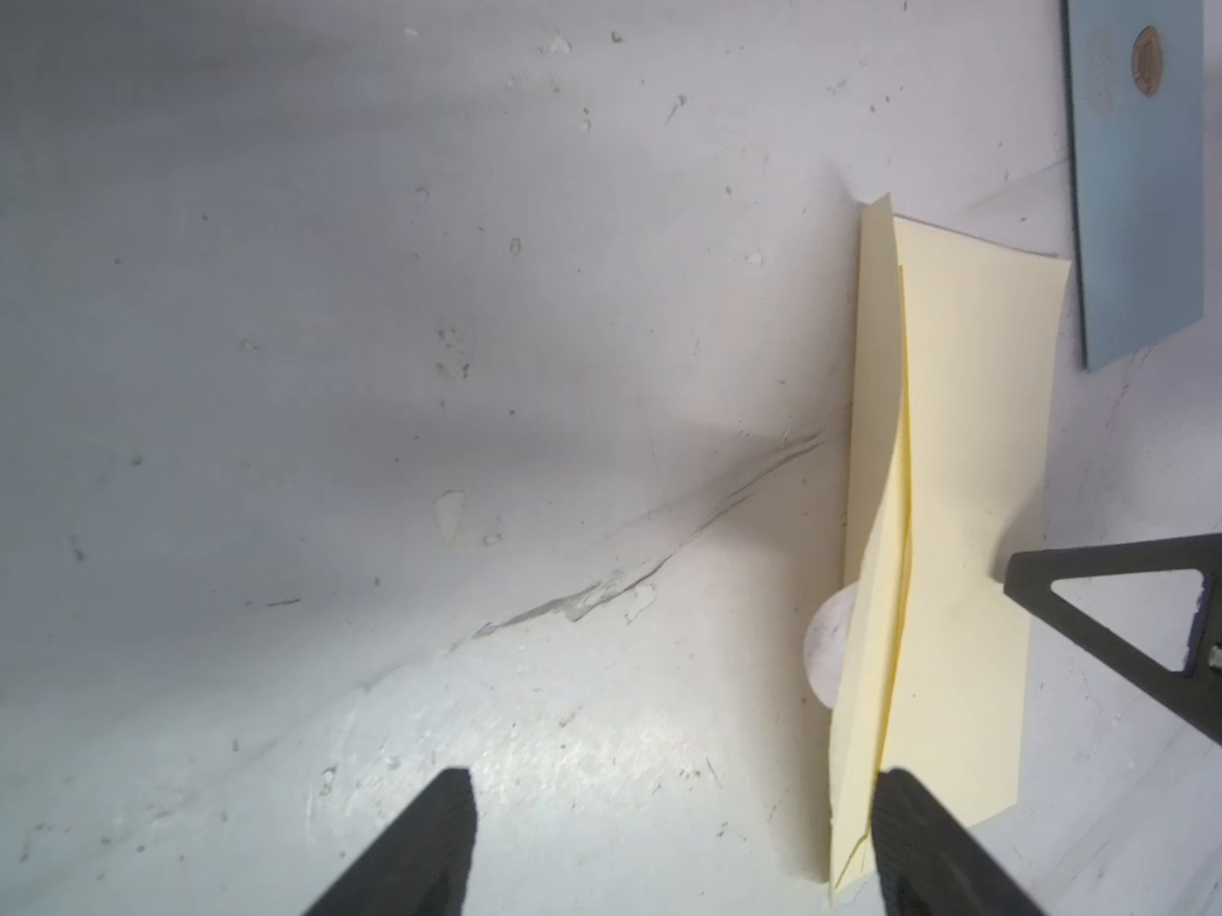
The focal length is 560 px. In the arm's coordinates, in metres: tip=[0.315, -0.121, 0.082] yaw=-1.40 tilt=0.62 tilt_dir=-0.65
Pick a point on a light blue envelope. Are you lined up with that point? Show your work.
Light blue envelope: at (1138, 170)
Spot straight below the gripper: (578, 677)
Offset right in the picture ≈ 0.253 m
Offset up in the picture ≈ 0.171 m
Picture right, in the arm's axes = (cos(yaw), sin(yaw)) = (cos(-1.40), sin(-1.40)) = (0.170, -0.985)
Picture up, in the arm's axes = (-sin(yaw), cos(yaw)) = (0.985, 0.170)
Move = offset right × picture right + offset up × picture up = 0.253 × (0.170, -0.985) + 0.171 × (0.985, 0.170) = (0.211, -0.220) m
Target = tip + move = (0.315, -0.121) + (0.211, -0.220) = (0.526, -0.341) m
Distance to move = √(0.211² + (-0.220)²) = 0.305 m
Lined up (within 0.02 m)? 0.305 ≥ 0.02, so no
